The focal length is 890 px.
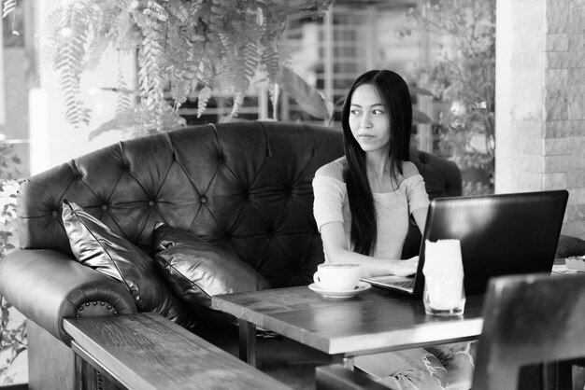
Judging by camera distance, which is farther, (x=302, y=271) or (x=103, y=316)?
(x=302, y=271)

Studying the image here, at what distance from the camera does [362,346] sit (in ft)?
4.92

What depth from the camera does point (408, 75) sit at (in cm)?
444

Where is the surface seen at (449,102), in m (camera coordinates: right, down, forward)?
(0.73, -0.43, 4.13)

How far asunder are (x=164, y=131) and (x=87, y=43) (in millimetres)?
407

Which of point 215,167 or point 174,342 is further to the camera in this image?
point 215,167

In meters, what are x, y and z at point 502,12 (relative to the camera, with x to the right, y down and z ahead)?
(0.80, -0.70, 3.42)

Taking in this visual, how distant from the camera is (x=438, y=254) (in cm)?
158

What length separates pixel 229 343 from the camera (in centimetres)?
235

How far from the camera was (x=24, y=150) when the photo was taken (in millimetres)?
3055

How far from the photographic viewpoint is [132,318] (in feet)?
6.96

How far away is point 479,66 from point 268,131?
1485 millimetres

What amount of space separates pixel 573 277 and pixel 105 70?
2382 mm

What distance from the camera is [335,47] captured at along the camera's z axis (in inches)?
223

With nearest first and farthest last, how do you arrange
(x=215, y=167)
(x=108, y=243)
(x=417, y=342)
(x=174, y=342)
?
1. (x=417, y=342)
2. (x=174, y=342)
3. (x=108, y=243)
4. (x=215, y=167)

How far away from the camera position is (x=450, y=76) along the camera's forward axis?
4168 millimetres

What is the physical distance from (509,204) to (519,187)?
170 centimetres

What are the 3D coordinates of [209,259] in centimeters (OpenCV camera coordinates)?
(-23, 18, 243)

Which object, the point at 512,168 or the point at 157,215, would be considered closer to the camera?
the point at 157,215

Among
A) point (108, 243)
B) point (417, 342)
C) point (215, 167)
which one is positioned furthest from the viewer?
point (215, 167)

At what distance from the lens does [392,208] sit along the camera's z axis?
2477 millimetres

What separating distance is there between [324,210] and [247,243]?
1.87 feet

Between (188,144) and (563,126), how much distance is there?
136 centimetres
